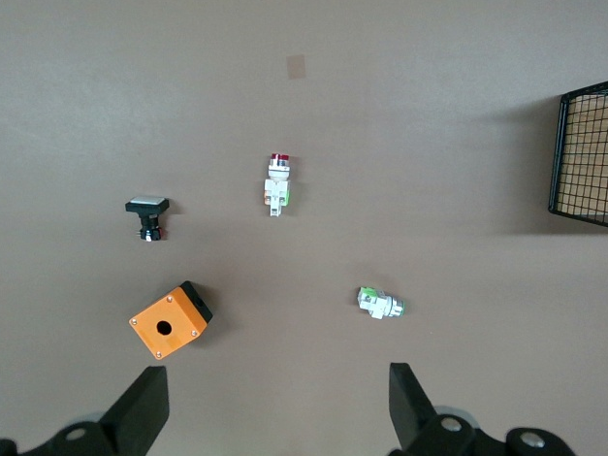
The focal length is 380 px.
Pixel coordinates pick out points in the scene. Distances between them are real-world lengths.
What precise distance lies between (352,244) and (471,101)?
25.1 centimetres

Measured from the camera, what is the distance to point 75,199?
559 mm

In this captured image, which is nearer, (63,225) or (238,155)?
(238,155)

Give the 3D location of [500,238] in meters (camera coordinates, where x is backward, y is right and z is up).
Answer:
(-0.530, 0.279, -0.014)

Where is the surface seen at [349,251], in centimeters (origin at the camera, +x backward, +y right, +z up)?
(-54.8, 6.6, -3.5)

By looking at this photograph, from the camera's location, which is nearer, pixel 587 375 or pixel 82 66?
pixel 82 66

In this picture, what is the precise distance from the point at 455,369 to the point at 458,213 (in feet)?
0.795

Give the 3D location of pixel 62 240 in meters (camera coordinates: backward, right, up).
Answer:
(-0.573, -0.371, -0.019)

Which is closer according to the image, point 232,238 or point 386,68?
point 386,68

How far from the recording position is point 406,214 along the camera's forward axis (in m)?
0.532

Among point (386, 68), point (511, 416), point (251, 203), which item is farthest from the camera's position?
point (511, 416)

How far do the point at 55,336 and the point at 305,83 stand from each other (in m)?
0.560

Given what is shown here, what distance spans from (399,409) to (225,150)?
457 millimetres

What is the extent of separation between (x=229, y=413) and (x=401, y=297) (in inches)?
13.49

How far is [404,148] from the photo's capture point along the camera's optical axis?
514 millimetres

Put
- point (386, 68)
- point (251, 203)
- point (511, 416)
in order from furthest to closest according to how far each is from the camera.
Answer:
point (511, 416) > point (251, 203) > point (386, 68)

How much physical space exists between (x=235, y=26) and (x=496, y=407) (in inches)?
26.82

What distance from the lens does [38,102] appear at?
534mm

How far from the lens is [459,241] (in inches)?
21.03

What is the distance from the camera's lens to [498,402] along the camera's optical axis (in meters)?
0.579

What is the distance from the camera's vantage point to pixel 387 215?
21.02 inches

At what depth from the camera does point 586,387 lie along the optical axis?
22.22 inches

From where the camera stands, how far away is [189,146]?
0.533 meters
